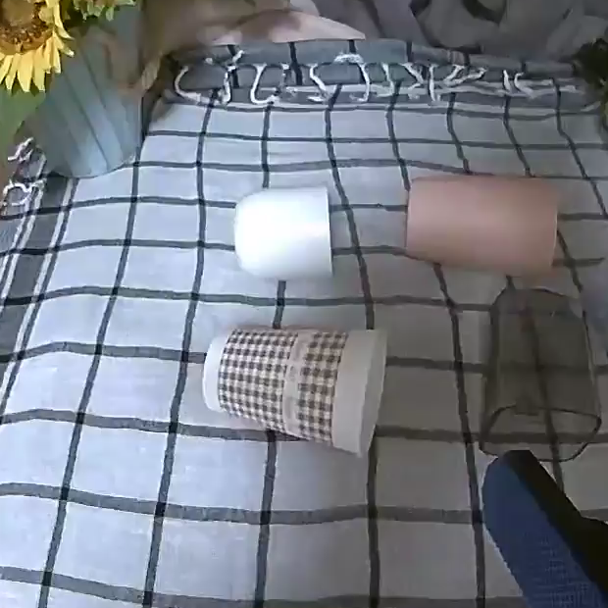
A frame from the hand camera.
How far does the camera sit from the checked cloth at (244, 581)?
11.6in
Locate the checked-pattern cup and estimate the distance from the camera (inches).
(296, 386), 12.3in
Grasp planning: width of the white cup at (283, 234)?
2.6in
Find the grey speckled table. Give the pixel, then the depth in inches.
I don't see any grey speckled table in this image.
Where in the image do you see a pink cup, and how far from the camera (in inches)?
(482, 225), 15.3in
